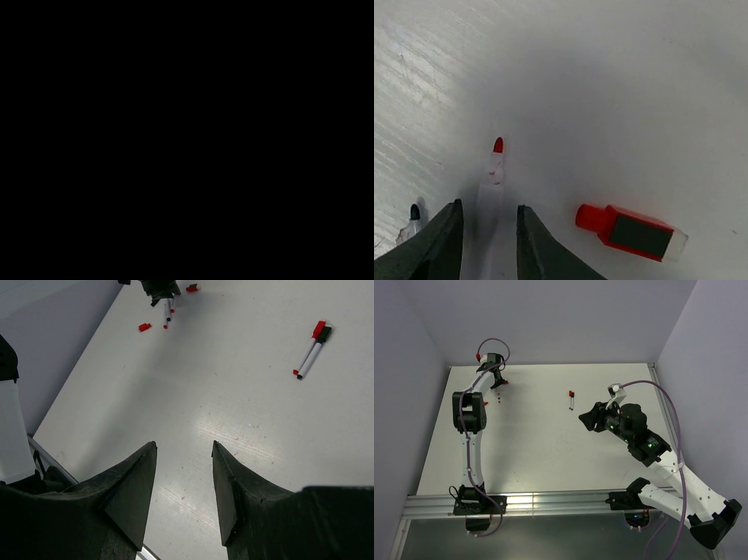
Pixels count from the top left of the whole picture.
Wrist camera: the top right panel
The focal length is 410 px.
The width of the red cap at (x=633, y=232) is 14 millimetres.
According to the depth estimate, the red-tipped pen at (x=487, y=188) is 153 millimetres from the camera.
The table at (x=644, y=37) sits 148 millimetres from the camera.
